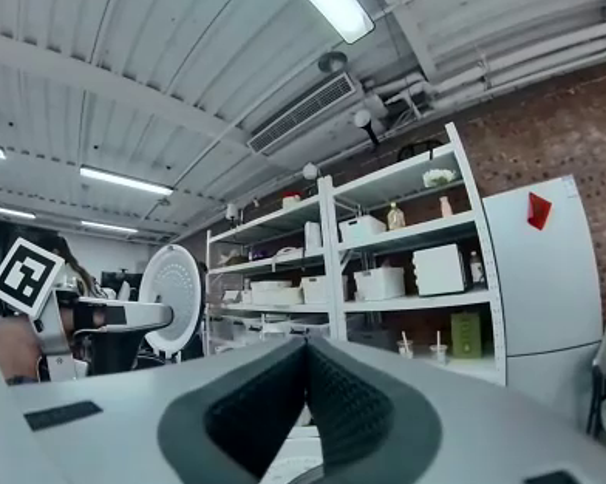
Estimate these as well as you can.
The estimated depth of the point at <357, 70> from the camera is 1.66 m.
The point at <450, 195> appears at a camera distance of 1.67 m.
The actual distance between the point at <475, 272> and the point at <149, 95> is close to 2.78 m.
